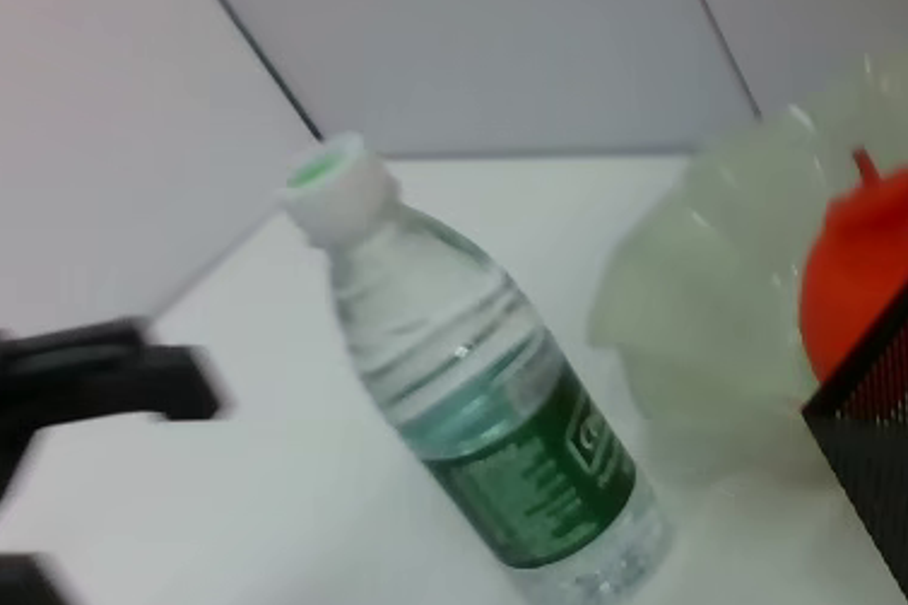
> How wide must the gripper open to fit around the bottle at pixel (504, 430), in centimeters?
5.8 cm
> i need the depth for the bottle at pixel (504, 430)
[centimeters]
45.7 cm
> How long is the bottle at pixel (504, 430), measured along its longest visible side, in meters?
0.178 m
